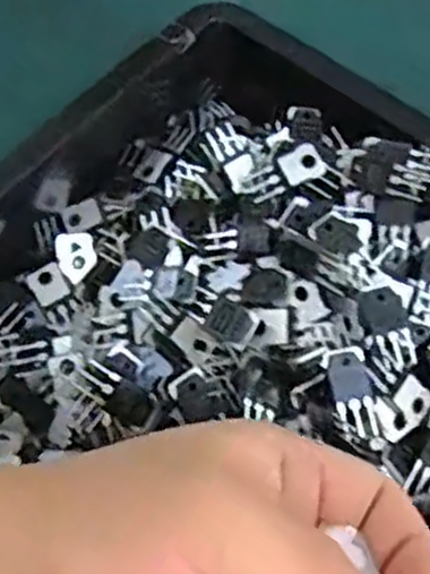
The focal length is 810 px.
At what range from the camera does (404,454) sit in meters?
0.335

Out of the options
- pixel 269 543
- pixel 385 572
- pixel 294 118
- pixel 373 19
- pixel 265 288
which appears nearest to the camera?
pixel 269 543

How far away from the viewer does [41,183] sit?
381 millimetres

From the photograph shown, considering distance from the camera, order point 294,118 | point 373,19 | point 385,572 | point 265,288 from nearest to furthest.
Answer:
point 385,572, point 265,288, point 294,118, point 373,19

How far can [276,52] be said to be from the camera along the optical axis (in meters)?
0.412

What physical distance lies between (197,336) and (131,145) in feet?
0.369

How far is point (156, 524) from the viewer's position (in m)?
0.197

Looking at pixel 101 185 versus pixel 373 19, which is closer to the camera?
pixel 101 185

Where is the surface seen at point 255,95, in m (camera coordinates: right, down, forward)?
(0.022, -0.103, 0.426)

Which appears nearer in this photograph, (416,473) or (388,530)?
(388,530)

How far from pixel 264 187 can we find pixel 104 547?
0.186m

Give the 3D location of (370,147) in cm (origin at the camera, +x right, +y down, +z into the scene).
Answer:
(6.7, -6.0, 34.5)

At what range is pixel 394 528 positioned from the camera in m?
0.232

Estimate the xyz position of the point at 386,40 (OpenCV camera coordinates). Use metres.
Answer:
(0.118, -0.169, 0.539)

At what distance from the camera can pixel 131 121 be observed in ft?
1.270

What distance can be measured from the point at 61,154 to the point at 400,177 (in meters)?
0.158

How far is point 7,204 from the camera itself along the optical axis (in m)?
0.383

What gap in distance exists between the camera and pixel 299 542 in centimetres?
20.0

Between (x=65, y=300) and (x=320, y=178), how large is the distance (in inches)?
4.97

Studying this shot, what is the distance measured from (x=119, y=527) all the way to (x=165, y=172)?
206 mm

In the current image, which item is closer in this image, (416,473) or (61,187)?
(416,473)

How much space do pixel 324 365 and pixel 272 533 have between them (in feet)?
0.434

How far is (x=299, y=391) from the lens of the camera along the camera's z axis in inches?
12.98
